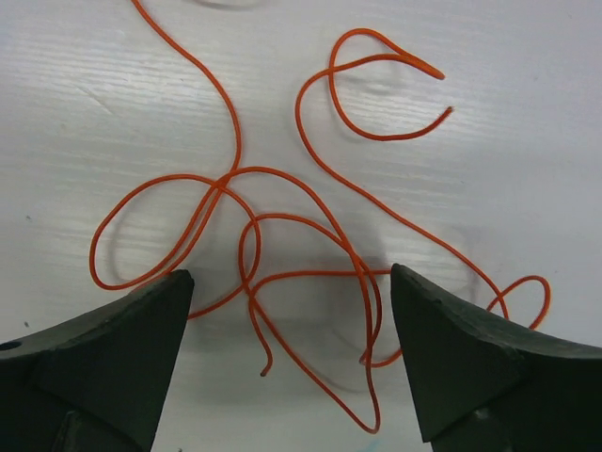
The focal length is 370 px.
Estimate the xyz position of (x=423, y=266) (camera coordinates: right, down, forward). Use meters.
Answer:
(0.053, 0.017, 0.162)

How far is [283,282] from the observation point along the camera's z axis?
0.515 feet

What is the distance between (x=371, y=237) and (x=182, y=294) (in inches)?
3.08

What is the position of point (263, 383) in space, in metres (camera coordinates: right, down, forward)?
(-0.018, 0.070, 0.168)

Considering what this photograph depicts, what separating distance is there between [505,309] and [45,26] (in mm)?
215

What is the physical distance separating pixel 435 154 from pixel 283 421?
138 millimetres

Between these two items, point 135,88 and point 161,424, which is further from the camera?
point 161,424

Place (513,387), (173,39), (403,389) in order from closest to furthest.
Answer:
(513,387) < (173,39) < (403,389)

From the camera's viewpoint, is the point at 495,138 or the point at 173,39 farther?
the point at 495,138

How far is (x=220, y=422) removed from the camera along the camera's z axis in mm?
171

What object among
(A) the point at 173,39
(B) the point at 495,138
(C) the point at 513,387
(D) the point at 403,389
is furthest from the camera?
(D) the point at 403,389

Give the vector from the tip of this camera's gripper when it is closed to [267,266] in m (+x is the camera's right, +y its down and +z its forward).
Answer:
(-0.009, -0.004, 0.006)

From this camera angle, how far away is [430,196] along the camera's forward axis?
154mm

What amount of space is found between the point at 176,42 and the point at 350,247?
0.101 metres

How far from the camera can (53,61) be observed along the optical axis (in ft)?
0.423

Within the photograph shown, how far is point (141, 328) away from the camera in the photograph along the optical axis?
104 mm

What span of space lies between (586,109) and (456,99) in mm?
57

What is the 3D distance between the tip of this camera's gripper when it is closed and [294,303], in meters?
0.017

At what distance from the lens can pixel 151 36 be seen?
0.130 m

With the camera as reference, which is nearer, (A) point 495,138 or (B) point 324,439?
(A) point 495,138

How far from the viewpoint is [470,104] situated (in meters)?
0.147

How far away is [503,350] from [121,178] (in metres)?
0.135

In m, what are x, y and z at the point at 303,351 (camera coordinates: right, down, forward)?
(0.000, 0.055, 0.166)

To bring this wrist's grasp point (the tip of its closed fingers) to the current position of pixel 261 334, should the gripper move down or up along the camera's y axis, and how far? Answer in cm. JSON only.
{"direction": "down", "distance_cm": 2.7}

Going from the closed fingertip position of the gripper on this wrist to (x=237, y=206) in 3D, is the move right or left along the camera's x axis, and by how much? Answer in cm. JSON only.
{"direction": "left", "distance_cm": 2.1}

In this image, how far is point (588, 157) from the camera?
157 millimetres

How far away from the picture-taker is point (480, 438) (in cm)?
7.7
